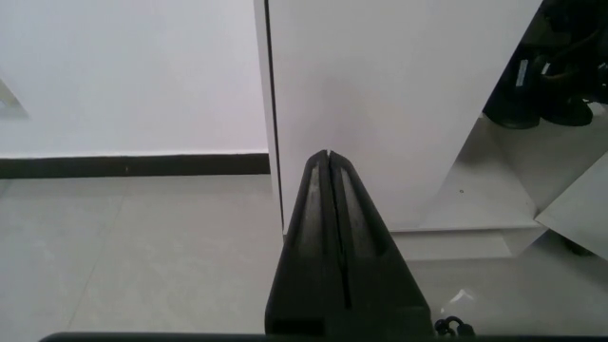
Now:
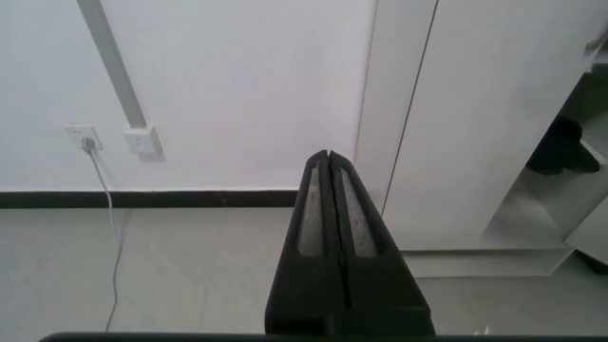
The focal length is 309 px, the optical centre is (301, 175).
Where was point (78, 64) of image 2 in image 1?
out of view
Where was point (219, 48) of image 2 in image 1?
out of view
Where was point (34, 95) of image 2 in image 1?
out of view
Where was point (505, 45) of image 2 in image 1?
out of view
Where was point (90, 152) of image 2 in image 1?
out of view
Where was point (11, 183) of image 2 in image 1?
out of view
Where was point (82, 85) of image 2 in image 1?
out of view
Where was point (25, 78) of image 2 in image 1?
out of view
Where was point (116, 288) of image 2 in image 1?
out of view
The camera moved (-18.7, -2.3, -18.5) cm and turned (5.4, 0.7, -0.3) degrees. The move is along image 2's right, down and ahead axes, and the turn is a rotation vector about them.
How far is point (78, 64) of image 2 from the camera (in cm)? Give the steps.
Match in image 1: out of view, so can't triangulate
Depth ≈ 60.3 cm
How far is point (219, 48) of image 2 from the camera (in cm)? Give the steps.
Match in image 1: out of view, so can't triangulate
Depth ≈ 59.5 cm
